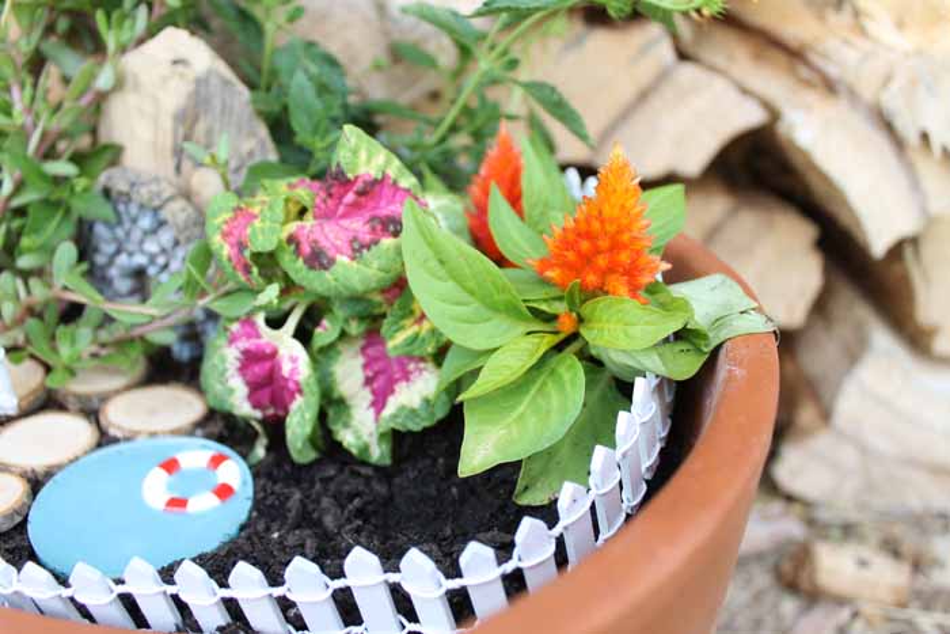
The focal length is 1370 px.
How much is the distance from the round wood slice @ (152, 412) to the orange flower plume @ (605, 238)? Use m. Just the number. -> 0.187
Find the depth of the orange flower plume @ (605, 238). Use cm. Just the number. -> 40.5
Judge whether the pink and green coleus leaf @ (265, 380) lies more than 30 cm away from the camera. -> yes
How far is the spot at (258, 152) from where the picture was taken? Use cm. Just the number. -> 50.9
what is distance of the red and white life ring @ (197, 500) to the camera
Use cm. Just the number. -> 45.2
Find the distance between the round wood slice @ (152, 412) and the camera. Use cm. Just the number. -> 49.2
